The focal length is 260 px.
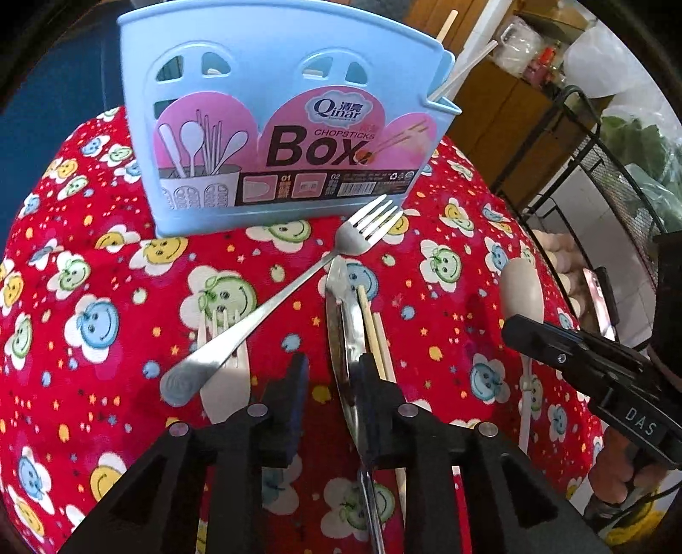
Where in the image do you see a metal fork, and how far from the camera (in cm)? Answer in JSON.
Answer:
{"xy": [299, 281], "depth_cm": 13.8}

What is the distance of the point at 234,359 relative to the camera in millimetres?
115

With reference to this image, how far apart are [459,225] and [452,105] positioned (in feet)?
0.33

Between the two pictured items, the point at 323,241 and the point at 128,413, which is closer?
the point at 128,413

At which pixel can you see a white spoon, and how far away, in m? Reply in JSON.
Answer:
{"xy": [520, 290], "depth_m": 0.120}

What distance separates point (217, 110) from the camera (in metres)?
0.08

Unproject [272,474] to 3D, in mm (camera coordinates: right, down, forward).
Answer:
(-28, 80, 94)

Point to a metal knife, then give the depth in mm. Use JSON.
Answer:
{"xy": [341, 315], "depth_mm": 137}

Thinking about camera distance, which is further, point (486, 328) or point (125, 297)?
point (486, 328)

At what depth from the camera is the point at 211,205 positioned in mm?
128

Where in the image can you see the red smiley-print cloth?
[107, 273]

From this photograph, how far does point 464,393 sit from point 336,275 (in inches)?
4.13

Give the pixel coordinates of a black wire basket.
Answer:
(597, 171)

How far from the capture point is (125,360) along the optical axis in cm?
9.5

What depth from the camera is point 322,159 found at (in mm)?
126

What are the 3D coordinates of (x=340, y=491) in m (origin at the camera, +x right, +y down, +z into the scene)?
(0.002, 0.092, 0.096)

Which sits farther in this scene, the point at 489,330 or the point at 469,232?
the point at 469,232

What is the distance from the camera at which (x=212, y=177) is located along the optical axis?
11.2cm

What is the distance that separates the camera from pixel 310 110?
0.10 metres

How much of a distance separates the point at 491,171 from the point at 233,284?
0.98 meters

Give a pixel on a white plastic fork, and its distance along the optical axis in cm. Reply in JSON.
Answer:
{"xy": [226, 384], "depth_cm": 10.8}

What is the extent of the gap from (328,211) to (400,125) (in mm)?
72

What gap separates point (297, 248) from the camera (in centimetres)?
14.5
